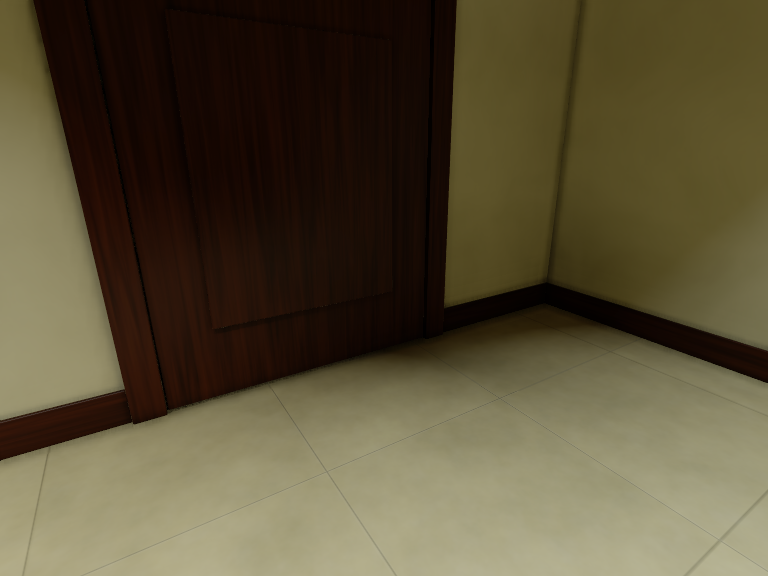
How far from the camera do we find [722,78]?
115.3 cm

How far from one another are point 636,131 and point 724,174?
0.29 m

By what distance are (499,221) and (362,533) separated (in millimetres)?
1132

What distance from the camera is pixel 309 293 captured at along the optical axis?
1176 millimetres

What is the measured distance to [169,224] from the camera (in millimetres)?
953

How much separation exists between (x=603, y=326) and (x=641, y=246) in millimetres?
318

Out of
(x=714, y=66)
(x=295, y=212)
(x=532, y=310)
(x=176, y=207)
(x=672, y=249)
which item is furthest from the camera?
(x=532, y=310)

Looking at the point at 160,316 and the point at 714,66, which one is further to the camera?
the point at 714,66

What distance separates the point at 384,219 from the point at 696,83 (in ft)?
3.19

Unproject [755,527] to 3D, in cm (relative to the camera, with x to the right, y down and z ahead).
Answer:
(65.1, 41.9, 73.8)

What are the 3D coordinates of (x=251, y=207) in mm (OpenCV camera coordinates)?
(-324, -197, 1030)

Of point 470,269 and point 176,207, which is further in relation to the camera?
point 470,269

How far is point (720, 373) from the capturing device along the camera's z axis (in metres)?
1.23

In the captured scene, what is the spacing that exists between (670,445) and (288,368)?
96.2 centimetres

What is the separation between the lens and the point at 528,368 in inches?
49.81

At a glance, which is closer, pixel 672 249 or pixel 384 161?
pixel 384 161

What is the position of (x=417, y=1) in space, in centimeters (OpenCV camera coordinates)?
(8.9, -76.1, 111.9)

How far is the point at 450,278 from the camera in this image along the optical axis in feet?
4.83

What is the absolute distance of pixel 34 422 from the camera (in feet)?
3.02

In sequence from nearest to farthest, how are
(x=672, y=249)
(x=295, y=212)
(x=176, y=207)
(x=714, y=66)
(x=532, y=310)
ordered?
(x=176, y=207) → (x=295, y=212) → (x=714, y=66) → (x=672, y=249) → (x=532, y=310)

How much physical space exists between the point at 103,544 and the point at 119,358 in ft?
1.28

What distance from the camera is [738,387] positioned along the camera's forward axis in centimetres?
115.9

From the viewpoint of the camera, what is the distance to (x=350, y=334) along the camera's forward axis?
1297 millimetres
